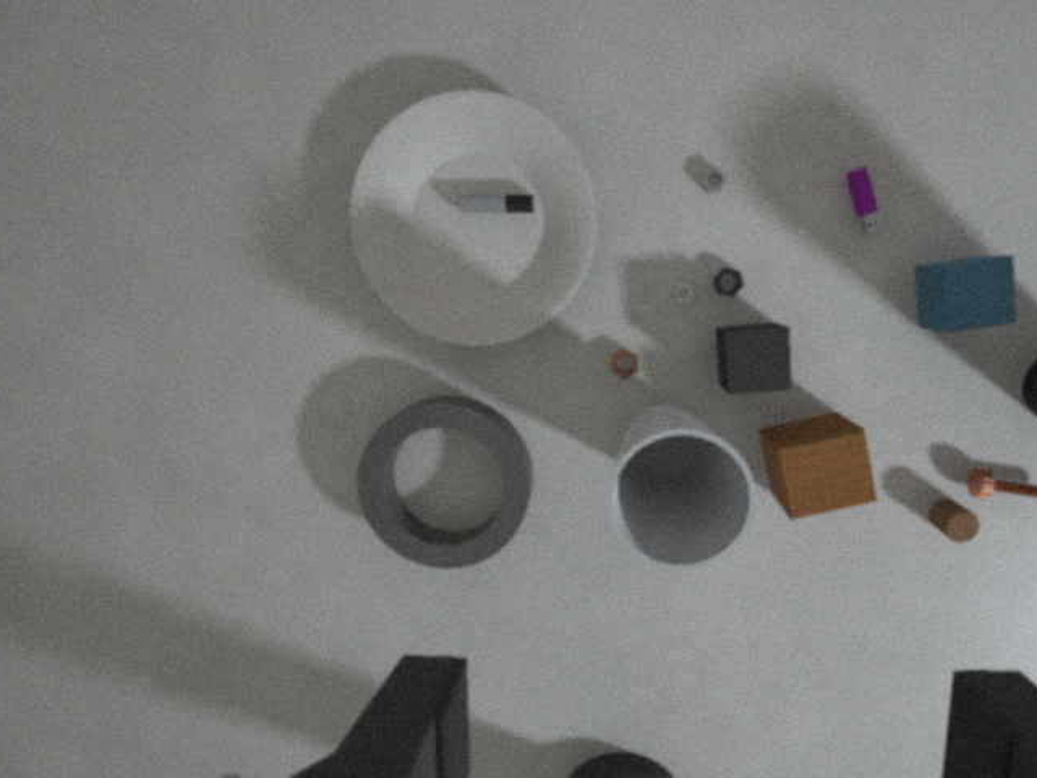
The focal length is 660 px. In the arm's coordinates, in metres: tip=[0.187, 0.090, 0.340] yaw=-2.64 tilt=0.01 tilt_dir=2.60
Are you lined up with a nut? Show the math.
Nut: pixel (624, 354)
Where the gripper would land: (636, 393)
Offset right in the picture ≈ -0.008 m
Offset up in the picture ≈ 0.026 m
Picture right, in the arm's axes = (cos(yaw), sin(yaw)) = (cos(-2.64), sin(-2.64)) = (-0.877, -0.481)
Picture up, in the arm's axes = (-sin(yaw), cos(yaw)) = (0.481, -0.877)
Move = offset right × picture right + offset up × picture up = -0.008 × (-0.877, -0.481) + 0.026 × (0.481, -0.877) = (0.020, -0.019) m
New position = tip + move = (0.187, 0.090) + (0.020, -0.019) = (0.207, 0.071) m
Length of the move = √(0.020² + (-0.019)²) = 0.028 m
Lined up (within 0.02 m)? 0.028 ≥ 0.02, so no
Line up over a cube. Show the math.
Cube: pixel (754, 357)
Where the gripper would land: (636, 393)
Offset right in the picture ≈ 0.066 m
Offset up in the picture ≈ 0.028 m
Picture right, in the arm's axes = (cos(yaw), sin(yaw)) = (cos(-2.64), sin(-2.64)) = (-0.877, -0.481)
Picture up, in the arm's axes = (-sin(yaw), cos(yaw)) = (0.481, -0.877)
Move = offset right × picture right + offset up × picture up = 0.066 × (-0.877, -0.481) + 0.028 × (0.481, -0.877) = (-0.044, -0.056) m
New position = tip + move = (0.187, 0.090) + (-0.044, -0.056) = (0.143, 0.034) m
Length of the move = √((-0.044)² + (-0.056)²) = 0.071 m
Lined up before moving (within 0.02 m)? 0.071 ≥ 0.02, so no
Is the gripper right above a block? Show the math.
Block: pixel (817, 465)
Where the gripper would land: (636, 393)
Offset right in the picture ≈ 0.101 m
Offset up in the picture ≈ -0.032 m
Picture right, in the arm's axes = (cos(yaw), sin(yaw)) = (cos(-2.64), sin(-2.64)) = (-0.877, -0.481)
Picture up, in the arm's axes = (-sin(yaw), cos(yaw)) = (0.481, -0.877)
Move = offset right × picture right + offset up × picture up = 0.101 × (-0.877, -0.481) + (-0.032) × (0.481, -0.877) = (-0.104, -0.021) m
New position = tip + move = (0.187, 0.090) + (-0.104, -0.021) = (0.083, 0.069) m
Length of the move = √((-0.104)² + (-0.021)²) = 0.106 m
Lined up (within 0.02 m)? 0.106 ≥ 0.02, so no
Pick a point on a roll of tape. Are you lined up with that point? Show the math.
Roll of tape: pixel (410, 527)
Where the gripper would land: (636, 393)
Offset right in the picture ≈ -0.143 m
Offset up in the picture ≈ -0.086 m
Picture right, in the arm's axes = (cos(yaw), sin(yaw)) = (cos(-2.64), sin(-2.64)) = (-0.877, -0.481)
Picture up, in the arm's axes = (-sin(yaw), cos(yaw)) = (0.481, -0.877)
Move = offset right × picture right + offset up × picture up = -0.143 × (-0.877, -0.481) + (-0.086) × (0.481, -0.877) = (0.084, 0.144) m
New position = tip + move = (0.187, 0.090) + (0.084, 0.144) = (0.271, 0.234) m
Length of the move = √(0.084² + 0.144²) = 0.167 m
Lined up (within 0.02 m)? 0.167 ≥ 0.02, so no
